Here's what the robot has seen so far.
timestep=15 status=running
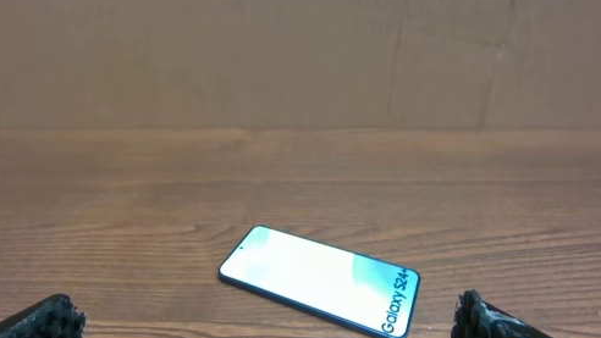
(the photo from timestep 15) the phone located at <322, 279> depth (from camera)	32.3 cm
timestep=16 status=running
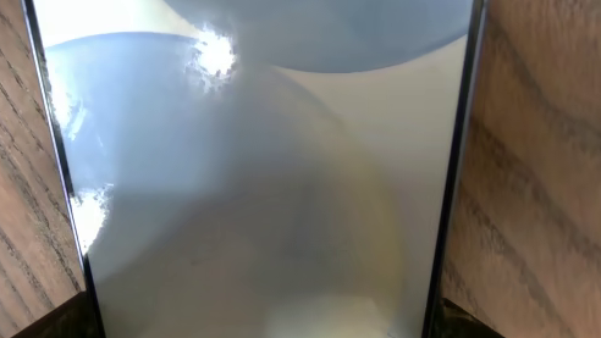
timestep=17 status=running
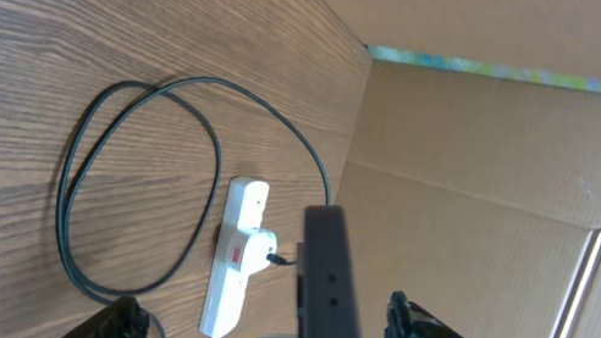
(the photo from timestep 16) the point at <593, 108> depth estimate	8.4 cm
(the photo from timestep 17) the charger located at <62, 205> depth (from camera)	27.7 cm
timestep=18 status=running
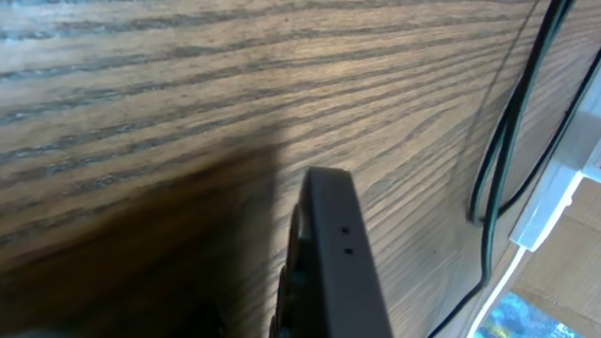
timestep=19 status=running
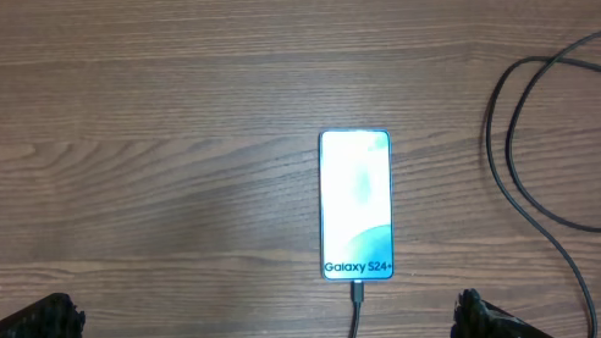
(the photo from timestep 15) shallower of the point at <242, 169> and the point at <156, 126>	the point at <242, 169>
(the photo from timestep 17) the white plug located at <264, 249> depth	47.3 cm
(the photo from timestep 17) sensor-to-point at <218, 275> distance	48.0 cm
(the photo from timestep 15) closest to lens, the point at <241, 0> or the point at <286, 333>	the point at <286, 333>
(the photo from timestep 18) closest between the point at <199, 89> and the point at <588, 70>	the point at <199, 89>
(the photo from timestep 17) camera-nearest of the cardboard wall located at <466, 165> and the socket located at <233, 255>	the socket
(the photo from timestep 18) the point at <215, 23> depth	5.9 cm
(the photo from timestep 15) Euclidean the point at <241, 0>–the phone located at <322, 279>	40.1 cm
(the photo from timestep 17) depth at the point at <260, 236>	46.6 cm
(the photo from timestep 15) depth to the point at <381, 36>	57.1 cm
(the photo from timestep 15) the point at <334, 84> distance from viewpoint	60.0 cm
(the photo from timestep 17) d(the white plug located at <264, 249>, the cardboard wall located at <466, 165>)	44.8 cm
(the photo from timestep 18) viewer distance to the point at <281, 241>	10.3 cm
